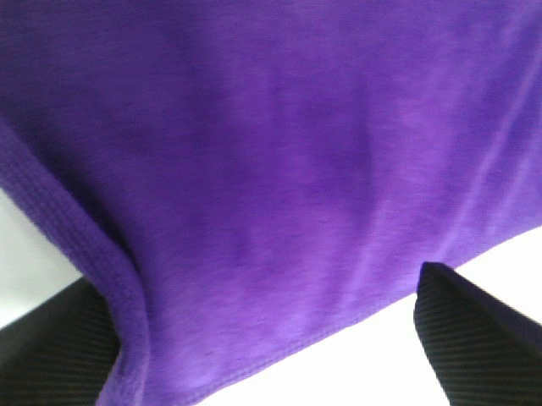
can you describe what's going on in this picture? a piece of purple cloth fills most of the view, with one edge folded or lifted on the left. two dark, blurry gripper fingers poke in from the bottom corners. behind it all is a plain pale background.
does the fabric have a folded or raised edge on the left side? yes, it does
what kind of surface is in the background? it's a plain, bright white or pale surface with nothing else visible on it.
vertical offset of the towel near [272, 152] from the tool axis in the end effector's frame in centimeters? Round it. Shift 4 cm up to line up.
